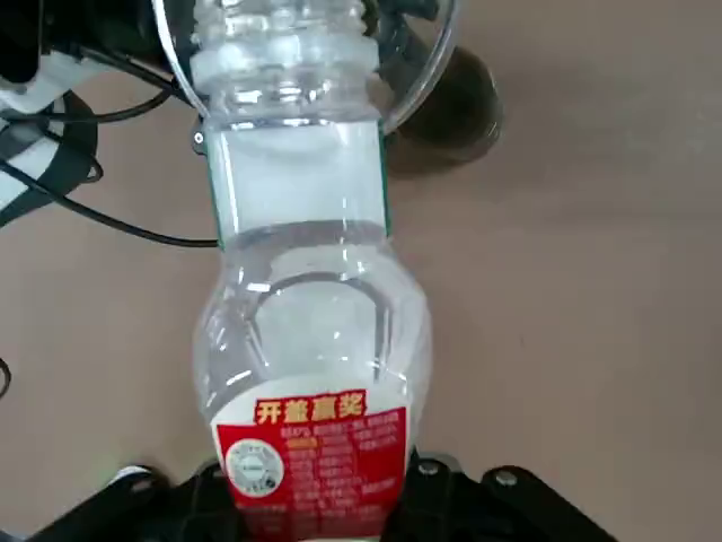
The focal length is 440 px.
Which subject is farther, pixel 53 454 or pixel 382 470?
pixel 53 454

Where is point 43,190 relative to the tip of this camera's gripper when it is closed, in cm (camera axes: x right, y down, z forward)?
(-19.5, -10.7, 12.0)

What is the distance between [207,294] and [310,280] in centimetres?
59.9

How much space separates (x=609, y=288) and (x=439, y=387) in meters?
0.22

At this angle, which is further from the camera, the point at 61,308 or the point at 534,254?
the point at 61,308

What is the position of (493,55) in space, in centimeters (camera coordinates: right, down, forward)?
(13.9, -23.0, 46.1)

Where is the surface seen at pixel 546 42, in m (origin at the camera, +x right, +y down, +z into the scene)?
(0.187, -0.235, 0.441)

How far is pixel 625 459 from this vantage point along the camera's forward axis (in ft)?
1.55

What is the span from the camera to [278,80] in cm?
8.7

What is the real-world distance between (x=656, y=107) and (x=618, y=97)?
0.113ft

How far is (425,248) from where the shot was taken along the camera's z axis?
1.700ft

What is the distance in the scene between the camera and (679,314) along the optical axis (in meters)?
0.44

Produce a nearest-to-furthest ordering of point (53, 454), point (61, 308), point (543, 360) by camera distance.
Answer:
point (543, 360)
point (61, 308)
point (53, 454)

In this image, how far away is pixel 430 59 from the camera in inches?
8.29

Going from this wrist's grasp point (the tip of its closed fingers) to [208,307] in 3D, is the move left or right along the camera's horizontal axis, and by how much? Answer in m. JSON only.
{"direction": "left", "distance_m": 0.024}

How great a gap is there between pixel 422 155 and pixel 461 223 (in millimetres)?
90

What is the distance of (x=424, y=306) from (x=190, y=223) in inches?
23.66

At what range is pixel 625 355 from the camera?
1.505ft

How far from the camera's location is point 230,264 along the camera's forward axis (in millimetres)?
91

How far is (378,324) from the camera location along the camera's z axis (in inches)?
3.61

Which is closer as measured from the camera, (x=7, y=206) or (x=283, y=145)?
(x=283, y=145)

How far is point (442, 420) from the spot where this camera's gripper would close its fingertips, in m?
0.42

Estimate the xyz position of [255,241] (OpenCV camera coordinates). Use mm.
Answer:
(-22, -6, 89)

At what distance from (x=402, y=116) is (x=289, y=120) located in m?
0.14

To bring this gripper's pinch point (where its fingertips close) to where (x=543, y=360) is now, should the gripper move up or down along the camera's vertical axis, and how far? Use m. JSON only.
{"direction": "down", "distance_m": 0.044}

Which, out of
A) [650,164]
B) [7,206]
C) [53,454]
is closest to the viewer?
[7,206]

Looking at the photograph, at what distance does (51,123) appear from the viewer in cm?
29.1
